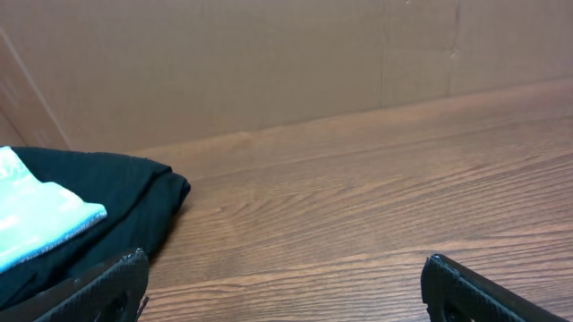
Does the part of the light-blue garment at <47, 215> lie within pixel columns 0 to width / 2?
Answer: Yes.
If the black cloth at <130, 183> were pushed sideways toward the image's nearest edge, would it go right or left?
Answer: Left.
